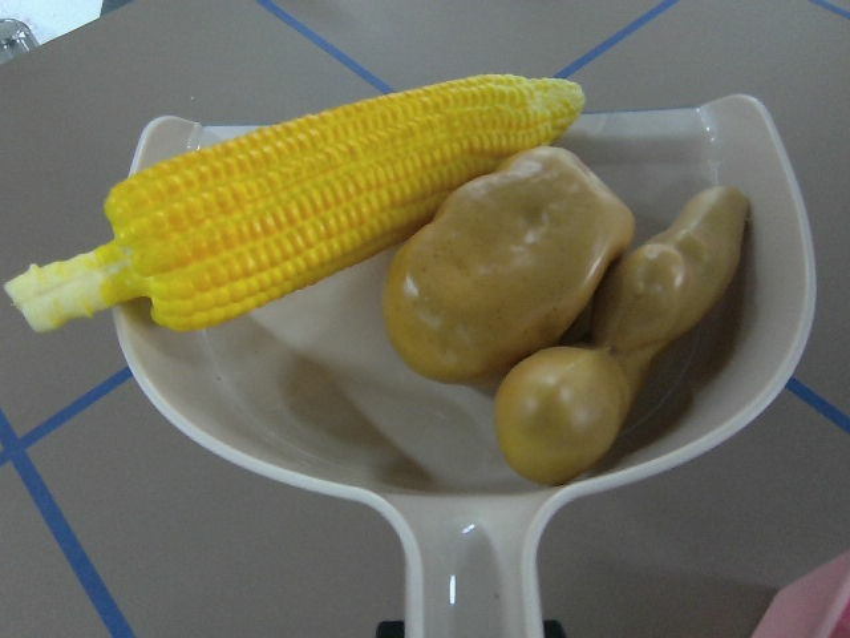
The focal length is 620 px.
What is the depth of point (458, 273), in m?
0.17
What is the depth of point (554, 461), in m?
0.16
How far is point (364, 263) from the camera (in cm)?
20.9
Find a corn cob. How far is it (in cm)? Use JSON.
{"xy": [231, 225], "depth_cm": 16.9}
